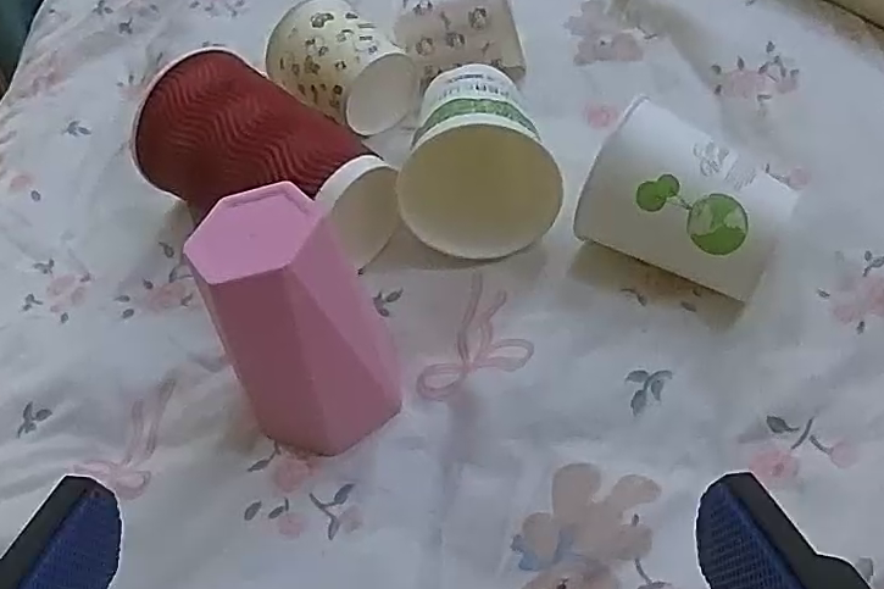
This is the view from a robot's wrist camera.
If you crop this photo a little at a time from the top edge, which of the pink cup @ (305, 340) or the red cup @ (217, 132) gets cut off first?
the red cup
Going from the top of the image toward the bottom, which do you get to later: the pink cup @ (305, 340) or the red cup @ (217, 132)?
the pink cup
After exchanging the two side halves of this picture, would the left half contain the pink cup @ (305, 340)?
no
